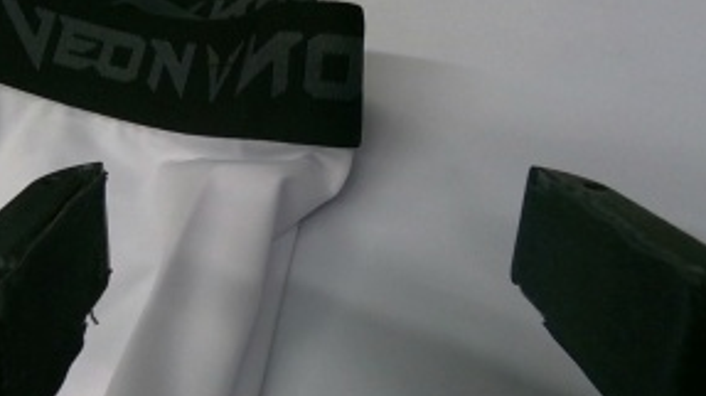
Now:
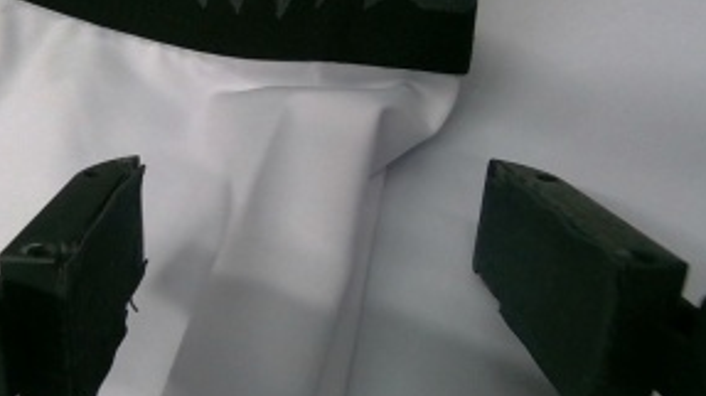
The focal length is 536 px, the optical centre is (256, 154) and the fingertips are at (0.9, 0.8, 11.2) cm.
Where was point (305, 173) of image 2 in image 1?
[221, 231]
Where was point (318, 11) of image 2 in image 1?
[238, 98]
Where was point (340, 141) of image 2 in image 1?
[254, 205]
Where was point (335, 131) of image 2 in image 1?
[250, 197]
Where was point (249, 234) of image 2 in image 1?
[176, 281]
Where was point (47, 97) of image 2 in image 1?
[24, 166]
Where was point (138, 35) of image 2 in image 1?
[101, 114]
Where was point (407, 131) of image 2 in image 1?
[309, 195]
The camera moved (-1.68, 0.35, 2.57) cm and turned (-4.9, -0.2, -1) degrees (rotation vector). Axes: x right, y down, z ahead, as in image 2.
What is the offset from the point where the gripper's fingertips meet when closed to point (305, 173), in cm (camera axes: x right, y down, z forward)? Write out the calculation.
Match in image 1: (221, 231)
Lens distortion: small
Without the rotation = (221, 231) rotated by (4.9, 0.2, 1) degrees = (222, 184)
Disparity in x = 222 - 305 = -83 px
Pixels from centre = 222 - 256 = -34 px
Depth = (focal length · move right - pixels from centre · move ahead) / disparity = (536 · (-1.68) - (-34) · 2.57) / (-83) = (-900.48 - (-87.38)) / (-83) = -813.1 / (-83) = 9.8 cm
Right of the camera = (x - centre x) · depth / focal length = (305 - 256) · 9.8 / 536 = 0.9 cm
Down from the camera = (y - centre y) · depth / focal length = (173 - 154) · 9.8 / 536 = 0.3 cm
Offset = (right, down, depth) - fingertips = (0.9, 0.3, 9.8) - (0.9, 0.8, 11.2) = (0.0, -0.5, -1.4) cm
Would closing now pinch that exact spot? yes
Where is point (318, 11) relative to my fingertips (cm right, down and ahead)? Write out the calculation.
Match in image 1: (238, 98)
Lens distortion: small
Without the rotation = (238, 98) rotated by (4.9, 0.2, 1) degrees = (241, 51)
Disparity in x = 241 - 318 = -77 px
Pixels from centre = 241 - 256 = -15 px
Depth = (focal length · move right - pixels from centre · move ahead) / disparity = (536 · (-1.68) - (-15) · 2.57) / (-77) = (-900.48 - (-38.55)) / (-77) = -861.93 / (-77) = 11.2 cm
Right of the camera = (x - centre x) · depth / focal length = (318 - 256) · 11.2 / 536 = 1.3 cm
Down from the camera = (y - centre y) · depth / focal length = (11 - 154) · 11.2 / 536 = -3.0 cm
Offset = (right, down, depth) - fingertips = (1.3, -3.0, 11.2) - (0.9, 0.8, 11.2) = (0.4, -3.8, 0.0) cm
Would closing now pinch that exact spot? no
